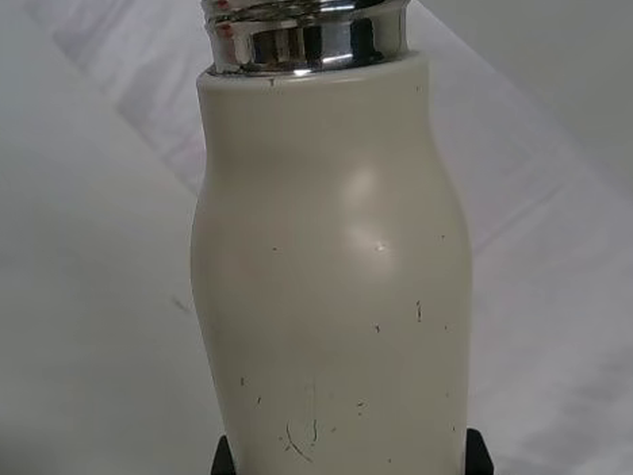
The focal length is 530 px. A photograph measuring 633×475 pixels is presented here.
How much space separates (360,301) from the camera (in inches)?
4.35

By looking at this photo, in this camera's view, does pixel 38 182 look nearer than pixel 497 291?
Yes

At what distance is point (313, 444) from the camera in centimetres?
12.6

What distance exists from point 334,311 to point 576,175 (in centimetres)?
48.0

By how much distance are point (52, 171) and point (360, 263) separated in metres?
0.416

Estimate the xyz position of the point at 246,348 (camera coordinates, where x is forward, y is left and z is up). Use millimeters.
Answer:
(121, 16, -25)

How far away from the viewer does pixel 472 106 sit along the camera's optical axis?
545 mm

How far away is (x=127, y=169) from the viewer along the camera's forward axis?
0.544 metres

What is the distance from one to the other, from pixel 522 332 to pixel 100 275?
0.404 meters

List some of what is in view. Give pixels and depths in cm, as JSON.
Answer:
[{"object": "thermos", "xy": [333, 324], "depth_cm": 11.2}]

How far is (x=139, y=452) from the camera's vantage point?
0.944 ft

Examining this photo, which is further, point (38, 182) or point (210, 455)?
point (38, 182)

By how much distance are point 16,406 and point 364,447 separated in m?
0.212

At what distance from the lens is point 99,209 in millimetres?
454

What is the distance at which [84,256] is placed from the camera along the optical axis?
392mm

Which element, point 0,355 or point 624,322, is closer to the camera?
point 0,355

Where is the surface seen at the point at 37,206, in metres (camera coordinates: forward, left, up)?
(0.399, 0.206, 0.023)

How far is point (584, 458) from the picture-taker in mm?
524
